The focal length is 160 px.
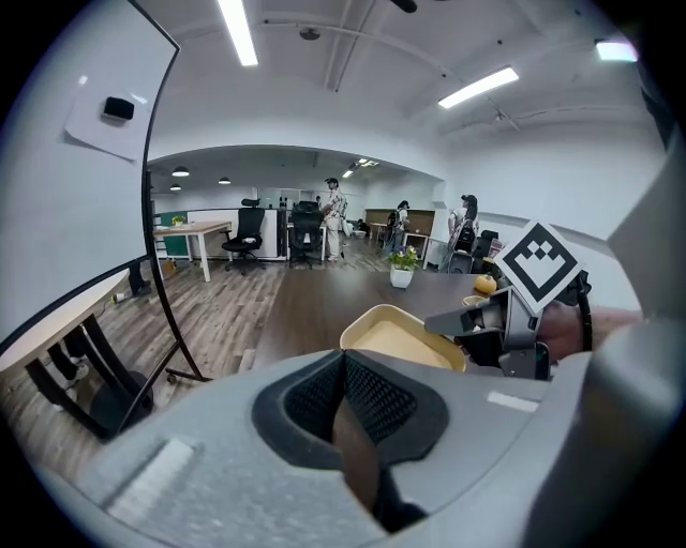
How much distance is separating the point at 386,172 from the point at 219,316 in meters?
6.089

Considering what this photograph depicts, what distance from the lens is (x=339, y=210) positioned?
3.116 meters

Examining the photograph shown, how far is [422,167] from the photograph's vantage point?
2.812 metres

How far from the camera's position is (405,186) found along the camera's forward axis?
4.571m

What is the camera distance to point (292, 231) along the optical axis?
2.679 meters

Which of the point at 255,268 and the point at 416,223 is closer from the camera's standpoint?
the point at 255,268

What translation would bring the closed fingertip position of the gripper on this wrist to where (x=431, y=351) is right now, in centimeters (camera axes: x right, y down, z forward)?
(13.0, 6.9, 10.5)

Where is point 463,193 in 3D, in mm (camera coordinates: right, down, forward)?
(2538, -1657, 2695)

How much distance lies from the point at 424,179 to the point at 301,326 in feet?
16.304

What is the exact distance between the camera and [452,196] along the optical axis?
2.953m

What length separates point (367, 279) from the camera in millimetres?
601

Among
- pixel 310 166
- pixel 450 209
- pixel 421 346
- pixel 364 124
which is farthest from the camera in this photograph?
pixel 310 166

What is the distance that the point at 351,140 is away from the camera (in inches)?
95.33

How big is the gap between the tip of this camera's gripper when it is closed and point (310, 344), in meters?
0.203

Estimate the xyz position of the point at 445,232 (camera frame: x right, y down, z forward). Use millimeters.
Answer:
(2285, -877, 3153)

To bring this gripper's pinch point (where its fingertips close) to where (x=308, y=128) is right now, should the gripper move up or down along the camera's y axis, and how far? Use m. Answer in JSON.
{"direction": "up", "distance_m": 2.536}

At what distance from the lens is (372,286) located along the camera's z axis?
21.86 inches

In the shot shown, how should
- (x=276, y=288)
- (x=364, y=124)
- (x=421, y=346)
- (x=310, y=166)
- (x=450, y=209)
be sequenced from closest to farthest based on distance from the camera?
(x=421, y=346) → (x=276, y=288) → (x=364, y=124) → (x=450, y=209) → (x=310, y=166)

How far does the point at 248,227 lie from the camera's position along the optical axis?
243.4cm

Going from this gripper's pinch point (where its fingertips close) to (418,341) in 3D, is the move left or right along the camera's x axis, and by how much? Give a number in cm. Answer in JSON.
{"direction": "right", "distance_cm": 11.6}

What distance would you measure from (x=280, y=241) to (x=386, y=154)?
2.614m

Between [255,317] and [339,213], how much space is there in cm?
248.4

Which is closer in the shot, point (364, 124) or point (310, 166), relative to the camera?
point (364, 124)

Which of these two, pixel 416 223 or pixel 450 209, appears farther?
pixel 416 223

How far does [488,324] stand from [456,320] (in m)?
0.037

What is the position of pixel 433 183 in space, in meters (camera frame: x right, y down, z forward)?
(2.372, -2.303, 3.534)

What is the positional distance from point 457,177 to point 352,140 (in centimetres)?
236.0
